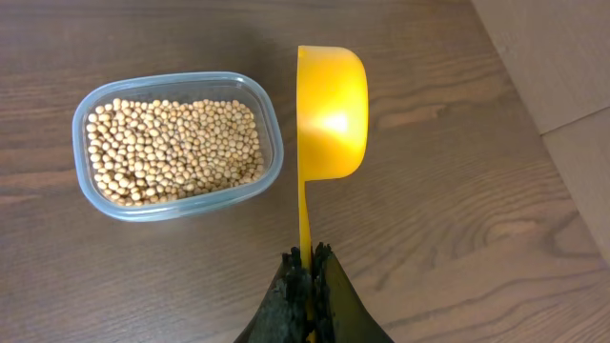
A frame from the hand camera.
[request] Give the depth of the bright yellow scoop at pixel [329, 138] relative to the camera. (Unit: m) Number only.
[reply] 0.120
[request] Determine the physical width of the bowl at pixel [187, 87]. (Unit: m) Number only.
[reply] 0.159
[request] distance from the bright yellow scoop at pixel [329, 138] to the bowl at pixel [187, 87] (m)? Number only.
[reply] 0.201
